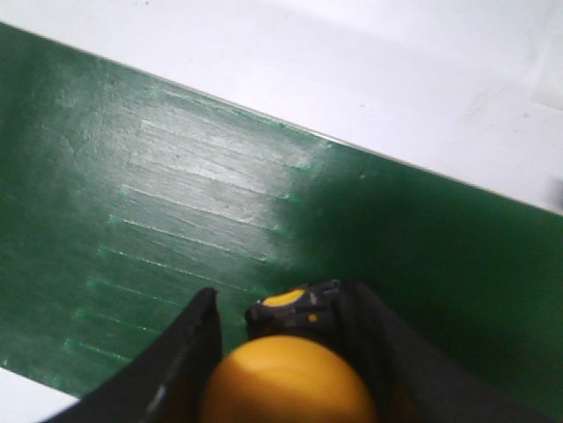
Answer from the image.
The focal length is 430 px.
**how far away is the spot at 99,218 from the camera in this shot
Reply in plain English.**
The camera depth at the spot at 99,218 is 19.5 cm.

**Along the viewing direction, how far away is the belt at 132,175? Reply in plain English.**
The camera is separated from the belt at 132,175 by 19.4 cm.

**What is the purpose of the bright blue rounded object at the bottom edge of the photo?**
The rounded object at the bottom edge is orange rather than blue, and its purpose is not evident.

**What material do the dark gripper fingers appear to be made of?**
Plastic or rubber

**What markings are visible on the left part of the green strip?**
The left part of the green strip bears a series of roughly parallel, thin lines or ridges.

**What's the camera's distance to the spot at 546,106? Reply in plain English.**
The spot at 546,106 is at a depth of 25.0 cm.

